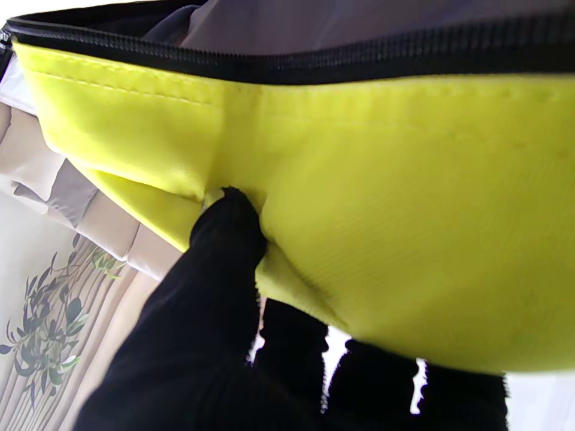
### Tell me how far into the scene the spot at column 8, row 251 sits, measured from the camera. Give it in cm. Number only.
77.7

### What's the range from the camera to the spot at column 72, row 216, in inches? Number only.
30.2

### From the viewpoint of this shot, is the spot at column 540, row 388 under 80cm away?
yes

